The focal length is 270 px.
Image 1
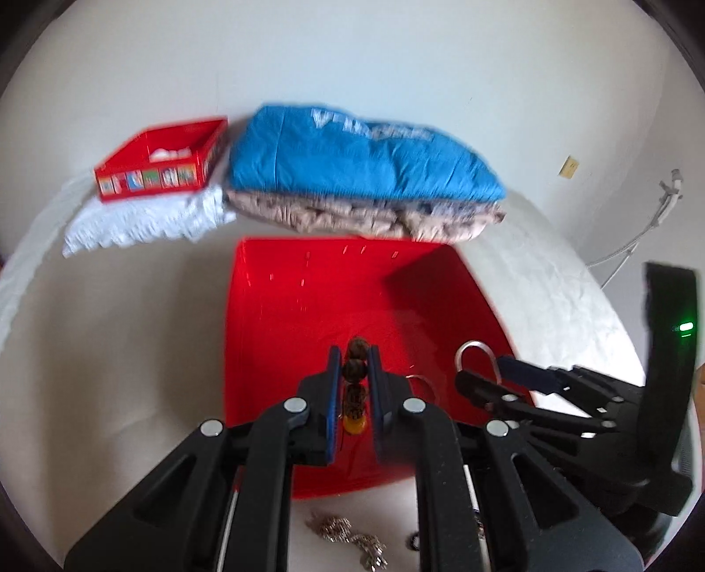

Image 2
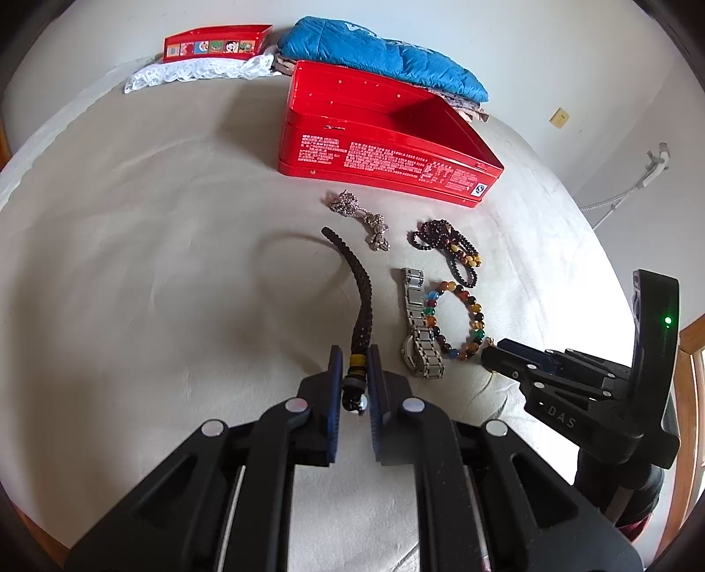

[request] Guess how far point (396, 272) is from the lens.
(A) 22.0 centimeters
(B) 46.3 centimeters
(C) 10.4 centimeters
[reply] A
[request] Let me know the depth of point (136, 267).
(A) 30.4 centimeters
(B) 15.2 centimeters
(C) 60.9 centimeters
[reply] B
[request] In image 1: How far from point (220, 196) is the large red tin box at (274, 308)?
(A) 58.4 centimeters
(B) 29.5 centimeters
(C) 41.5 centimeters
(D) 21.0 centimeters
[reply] D
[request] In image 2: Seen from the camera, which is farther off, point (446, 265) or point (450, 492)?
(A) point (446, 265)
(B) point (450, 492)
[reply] A
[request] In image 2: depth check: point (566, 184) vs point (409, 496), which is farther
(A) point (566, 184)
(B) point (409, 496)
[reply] A
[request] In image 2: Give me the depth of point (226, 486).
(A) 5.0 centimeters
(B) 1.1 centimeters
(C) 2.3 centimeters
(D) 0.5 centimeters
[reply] A
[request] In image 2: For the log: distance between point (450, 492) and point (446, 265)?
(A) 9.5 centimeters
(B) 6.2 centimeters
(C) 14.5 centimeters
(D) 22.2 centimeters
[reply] D
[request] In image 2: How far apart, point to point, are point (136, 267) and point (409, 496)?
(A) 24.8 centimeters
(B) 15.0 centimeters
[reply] A
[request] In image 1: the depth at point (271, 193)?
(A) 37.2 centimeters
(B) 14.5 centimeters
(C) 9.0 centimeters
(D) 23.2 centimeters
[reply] A
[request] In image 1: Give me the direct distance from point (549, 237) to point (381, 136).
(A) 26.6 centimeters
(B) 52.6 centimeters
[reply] B
